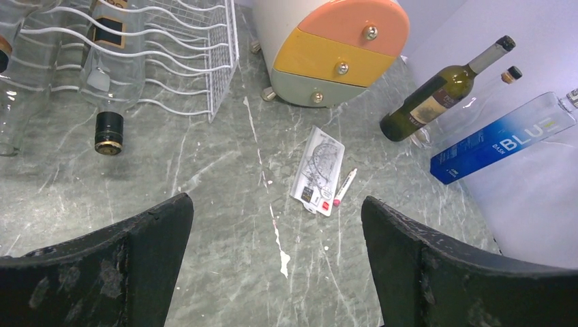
distance camera the blue-labelled bottle near x=504, y=136
(Unit: meters) -> Looks like 0.601 m.
Tell me the distance between the camera and the black-capped bottle near x=109, y=82. (Unit: meters) -> The black-capped bottle near x=109, y=82 sits about 0.362 m away.
i need the depth for point x=163, y=43
(Unit: meters) -> Roughly 0.510 m.
What depth would a depth sensor at the camera report for point x=540, y=117 in meters? -> Its depth is about 0.552 m.
